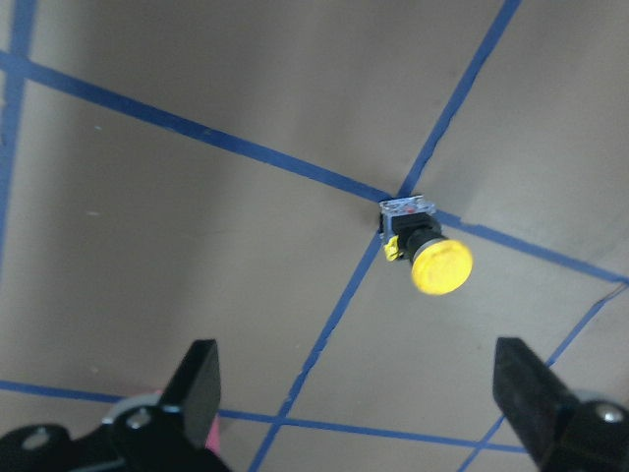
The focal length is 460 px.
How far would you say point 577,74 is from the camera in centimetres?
30.7

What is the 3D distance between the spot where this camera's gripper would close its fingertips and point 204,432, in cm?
5.7

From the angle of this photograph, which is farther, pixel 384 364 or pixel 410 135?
pixel 384 364

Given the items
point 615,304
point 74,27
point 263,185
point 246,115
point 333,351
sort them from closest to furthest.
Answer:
point 74,27 → point 246,115 → point 263,185 → point 333,351 → point 615,304

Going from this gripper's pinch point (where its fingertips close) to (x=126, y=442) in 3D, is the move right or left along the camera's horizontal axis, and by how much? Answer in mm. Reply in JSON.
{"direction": "left", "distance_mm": 50}

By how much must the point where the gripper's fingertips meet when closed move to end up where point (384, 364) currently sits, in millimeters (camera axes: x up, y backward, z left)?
(-78, -255, -45)

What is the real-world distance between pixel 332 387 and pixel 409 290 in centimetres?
11.8

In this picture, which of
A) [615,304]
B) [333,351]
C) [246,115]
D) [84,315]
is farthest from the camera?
[615,304]

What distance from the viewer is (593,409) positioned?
9.9cm

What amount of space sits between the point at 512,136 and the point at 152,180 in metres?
0.24

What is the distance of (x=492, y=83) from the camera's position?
11.73 inches

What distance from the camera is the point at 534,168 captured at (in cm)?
33.9

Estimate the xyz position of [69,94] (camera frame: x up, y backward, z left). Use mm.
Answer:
(77, -252, 139)

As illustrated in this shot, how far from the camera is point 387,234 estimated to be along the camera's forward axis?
31.4cm

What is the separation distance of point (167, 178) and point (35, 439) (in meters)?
0.21

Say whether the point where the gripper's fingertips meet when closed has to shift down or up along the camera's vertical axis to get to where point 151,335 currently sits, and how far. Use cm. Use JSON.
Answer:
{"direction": "down", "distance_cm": 3.8}

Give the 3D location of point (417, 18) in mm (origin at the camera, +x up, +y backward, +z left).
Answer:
(126, -268, -55)

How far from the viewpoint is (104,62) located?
247 mm

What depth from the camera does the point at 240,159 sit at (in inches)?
11.45

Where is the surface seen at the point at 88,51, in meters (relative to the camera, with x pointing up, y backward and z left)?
(0.097, -0.243, 0.124)

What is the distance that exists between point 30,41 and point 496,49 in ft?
0.87

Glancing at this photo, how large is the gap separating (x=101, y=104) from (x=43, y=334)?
0.582 ft

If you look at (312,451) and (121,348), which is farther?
(312,451)

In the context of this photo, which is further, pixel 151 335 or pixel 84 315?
pixel 151 335

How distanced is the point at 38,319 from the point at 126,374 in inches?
3.08

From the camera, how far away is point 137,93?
25.9cm

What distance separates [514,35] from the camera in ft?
0.93
